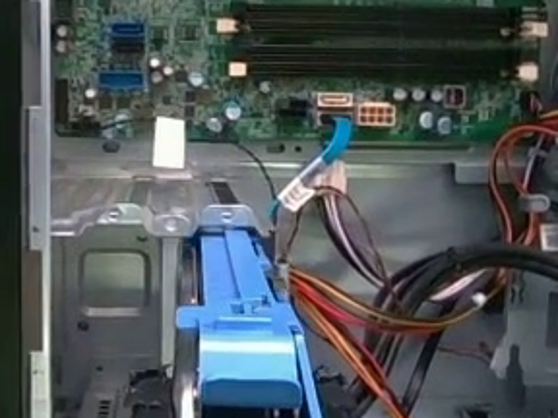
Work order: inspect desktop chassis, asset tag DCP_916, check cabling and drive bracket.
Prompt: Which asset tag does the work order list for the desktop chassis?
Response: The work order lists asset tag DCP_916.

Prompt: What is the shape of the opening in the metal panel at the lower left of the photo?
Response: Rectangular with rounded corners

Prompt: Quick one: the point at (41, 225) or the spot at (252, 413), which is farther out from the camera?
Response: point at (41, 225)

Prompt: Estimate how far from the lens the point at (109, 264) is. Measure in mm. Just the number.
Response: 402

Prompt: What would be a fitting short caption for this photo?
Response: Inside an open desktop computer

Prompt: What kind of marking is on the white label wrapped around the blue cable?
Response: Dark printed marks

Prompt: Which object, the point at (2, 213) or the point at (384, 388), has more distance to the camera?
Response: point at (384, 388)

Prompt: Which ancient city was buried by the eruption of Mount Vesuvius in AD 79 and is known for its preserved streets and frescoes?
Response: Pompeii

